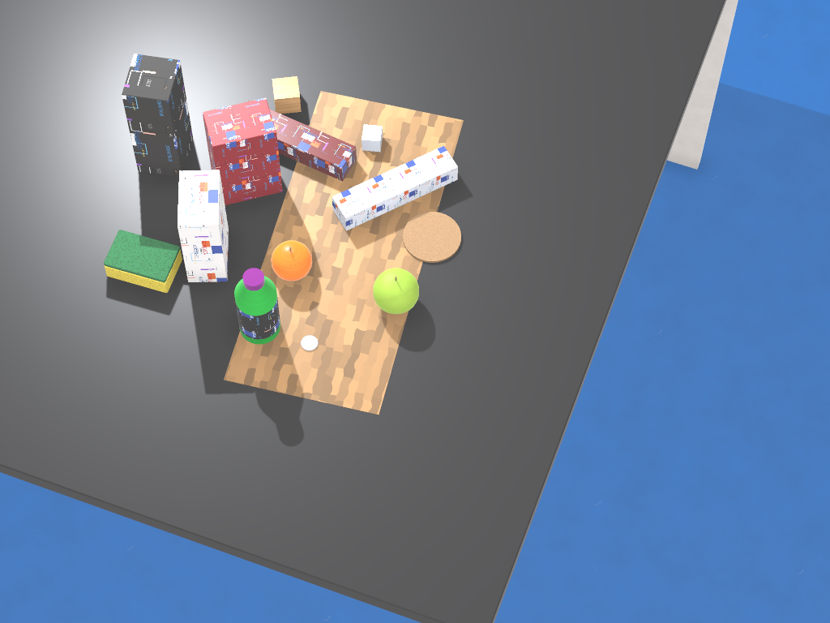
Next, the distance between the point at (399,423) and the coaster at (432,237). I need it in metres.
0.31 meters
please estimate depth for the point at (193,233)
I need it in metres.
2.73 meters
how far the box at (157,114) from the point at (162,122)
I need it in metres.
0.02 meters
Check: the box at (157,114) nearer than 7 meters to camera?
yes
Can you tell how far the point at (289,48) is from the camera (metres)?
3.07 meters
